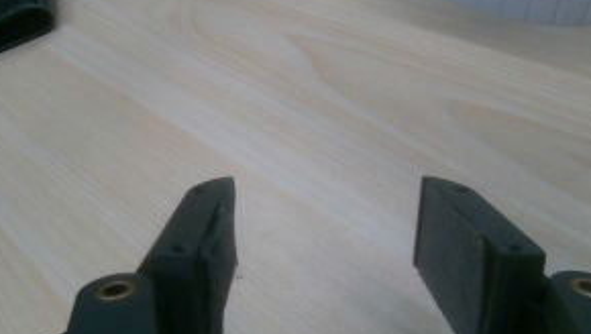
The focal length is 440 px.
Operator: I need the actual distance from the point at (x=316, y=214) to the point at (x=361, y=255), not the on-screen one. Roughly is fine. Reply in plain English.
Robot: approx 2 centimetres
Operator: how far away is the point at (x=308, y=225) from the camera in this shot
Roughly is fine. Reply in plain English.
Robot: That's 16 centimetres.
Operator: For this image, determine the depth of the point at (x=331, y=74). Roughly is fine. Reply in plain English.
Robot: 20 centimetres.
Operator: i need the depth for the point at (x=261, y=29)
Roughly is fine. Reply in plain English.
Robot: About 22 centimetres from the camera.
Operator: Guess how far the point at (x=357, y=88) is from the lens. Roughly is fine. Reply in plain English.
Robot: I'd say 19 centimetres.
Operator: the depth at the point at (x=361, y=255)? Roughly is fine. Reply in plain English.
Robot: Approximately 15 centimetres.
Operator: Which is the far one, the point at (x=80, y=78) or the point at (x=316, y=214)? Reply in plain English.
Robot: The more distant is the point at (x=80, y=78).
